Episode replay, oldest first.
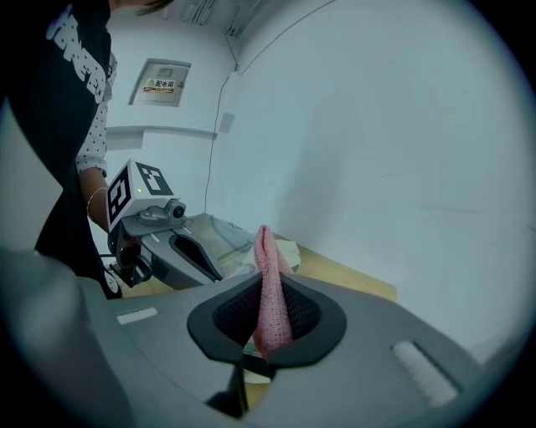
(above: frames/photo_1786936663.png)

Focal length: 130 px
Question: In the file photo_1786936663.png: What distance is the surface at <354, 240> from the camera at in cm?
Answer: Approximately 35.3 centimeters.

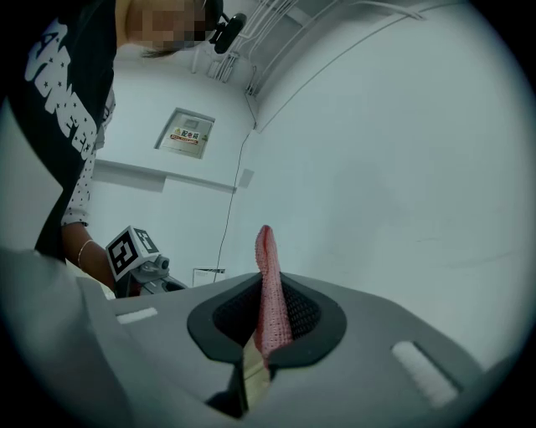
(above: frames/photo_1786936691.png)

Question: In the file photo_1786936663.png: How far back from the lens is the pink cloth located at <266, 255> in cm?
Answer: Roughly 10.4 centimeters.

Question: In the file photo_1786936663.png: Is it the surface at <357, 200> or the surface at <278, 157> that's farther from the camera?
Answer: That would be the surface at <278, 157>.

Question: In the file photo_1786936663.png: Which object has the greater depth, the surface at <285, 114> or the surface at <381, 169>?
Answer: I think the surface at <285, 114>.

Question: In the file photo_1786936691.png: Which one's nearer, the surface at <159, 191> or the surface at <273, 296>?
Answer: Should be the surface at <273, 296>.

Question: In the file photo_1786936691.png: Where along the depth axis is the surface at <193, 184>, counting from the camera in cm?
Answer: Maybe 103.0 centimeters.

